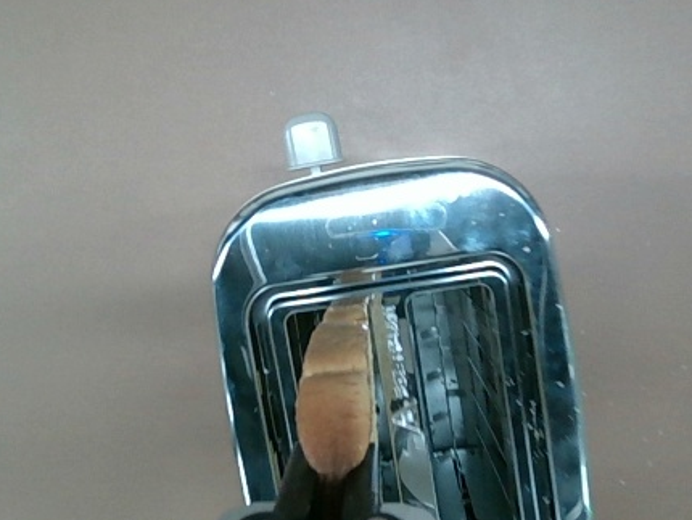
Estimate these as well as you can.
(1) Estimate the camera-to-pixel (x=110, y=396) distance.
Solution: 47.1 cm
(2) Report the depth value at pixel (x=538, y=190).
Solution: 43.3 cm
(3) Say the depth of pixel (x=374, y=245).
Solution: 25.9 cm
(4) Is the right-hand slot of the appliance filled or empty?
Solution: Empty
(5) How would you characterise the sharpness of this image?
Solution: Slightly soft and grainy
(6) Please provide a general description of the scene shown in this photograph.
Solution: A shiny metallic two-slot toaster stands on a plain brownish surface, seen from above. A dark gripper holds a slice of bread at the left slot, while the right slot appears to be empty. A few small crumbs are scattered on the surface to the right.
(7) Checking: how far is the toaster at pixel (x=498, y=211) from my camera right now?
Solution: 25.6 cm
